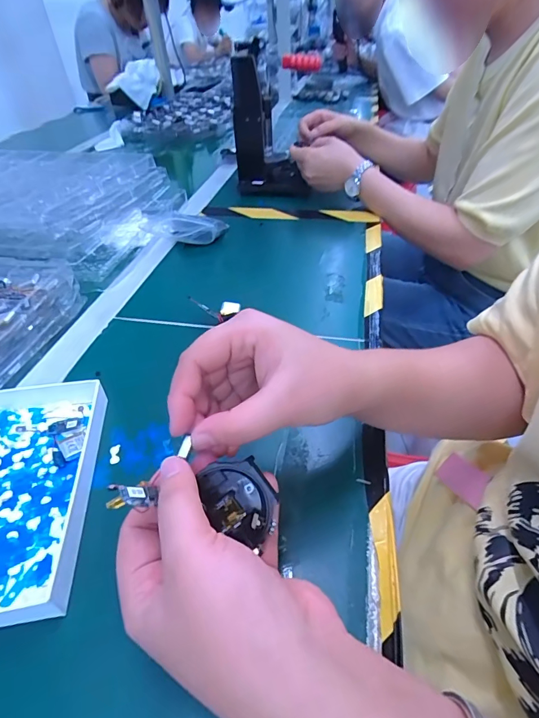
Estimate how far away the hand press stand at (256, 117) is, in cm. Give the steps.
Edge pixels: (237, 44), (284, 196)
Actual size ~ 28.3 cm
Size in pixels = sqrt((284 - 237)**2 + (196 - 44)**2) = 159 px
Focal length ~ 390 px
Depth = focal length * actual size / size in pixels = 390 * 28.3 / 159 = 69.4 cm
